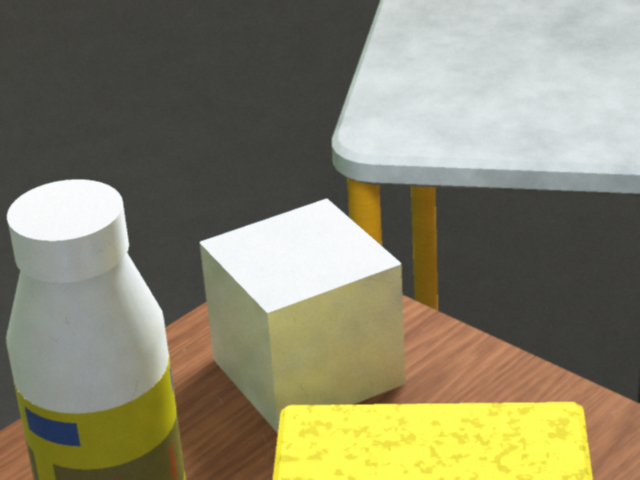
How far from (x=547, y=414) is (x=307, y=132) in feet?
6.229

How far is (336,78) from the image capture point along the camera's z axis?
8.255 ft

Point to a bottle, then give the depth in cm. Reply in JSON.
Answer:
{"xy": [88, 342], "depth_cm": 42.1}

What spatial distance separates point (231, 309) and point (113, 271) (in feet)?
0.389

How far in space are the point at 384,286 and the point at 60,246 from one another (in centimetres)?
14.8

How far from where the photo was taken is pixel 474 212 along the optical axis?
2160mm

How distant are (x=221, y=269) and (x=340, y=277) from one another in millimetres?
41

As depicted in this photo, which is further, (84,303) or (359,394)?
(359,394)

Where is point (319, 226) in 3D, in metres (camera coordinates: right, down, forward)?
(0.000, -0.005, 0.548)

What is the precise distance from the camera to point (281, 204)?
220.6 centimetres

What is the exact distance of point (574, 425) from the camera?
19.07 inches

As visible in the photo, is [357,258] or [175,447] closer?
[175,447]

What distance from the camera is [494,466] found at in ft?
1.545

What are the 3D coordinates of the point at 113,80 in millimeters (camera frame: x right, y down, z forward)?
(-328, -254, 2556)

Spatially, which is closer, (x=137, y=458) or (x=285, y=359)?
(x=137, y=458)

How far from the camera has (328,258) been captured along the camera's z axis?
20.91 inches

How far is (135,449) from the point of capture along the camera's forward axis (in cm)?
44.1

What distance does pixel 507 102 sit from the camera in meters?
1.445
